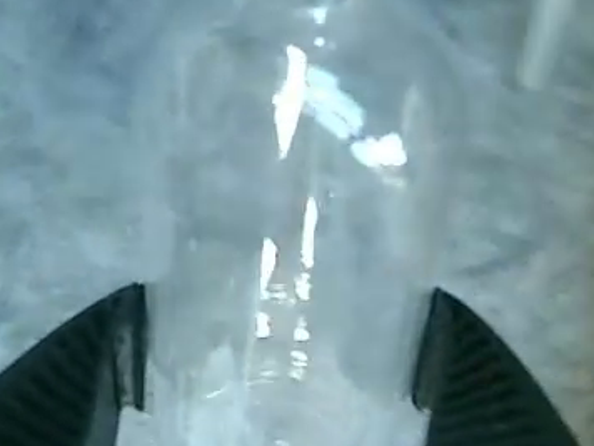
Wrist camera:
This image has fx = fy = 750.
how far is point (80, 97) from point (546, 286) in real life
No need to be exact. 10 centimetres.
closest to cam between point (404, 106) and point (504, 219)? Point (404, 106).
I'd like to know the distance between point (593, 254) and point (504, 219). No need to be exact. 2 centimetres.
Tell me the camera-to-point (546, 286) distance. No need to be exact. 16 centimetres.
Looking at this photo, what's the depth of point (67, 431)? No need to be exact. 9 centimetres.
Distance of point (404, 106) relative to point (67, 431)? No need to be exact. 7 centimetres.
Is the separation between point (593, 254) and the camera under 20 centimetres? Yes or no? Yes.
